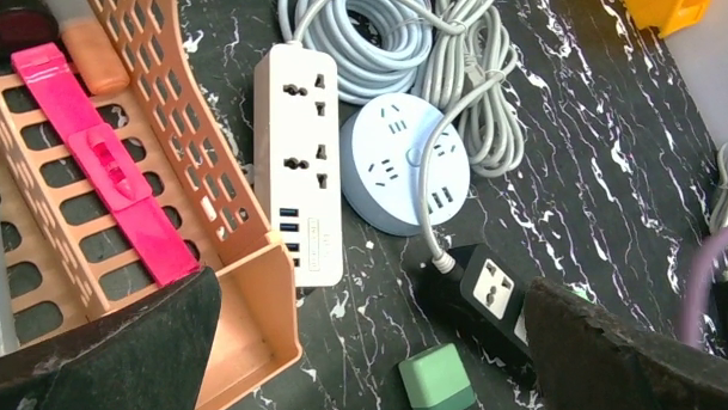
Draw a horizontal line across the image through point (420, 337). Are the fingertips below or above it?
Above.

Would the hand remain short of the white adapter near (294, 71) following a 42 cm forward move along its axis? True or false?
False.

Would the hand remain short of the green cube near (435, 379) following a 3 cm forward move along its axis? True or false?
True.

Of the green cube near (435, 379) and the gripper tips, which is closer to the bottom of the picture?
The green cube near (435, 379).

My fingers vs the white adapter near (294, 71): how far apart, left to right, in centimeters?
left by 5.1

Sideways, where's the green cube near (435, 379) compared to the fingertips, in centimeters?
right by 4.4

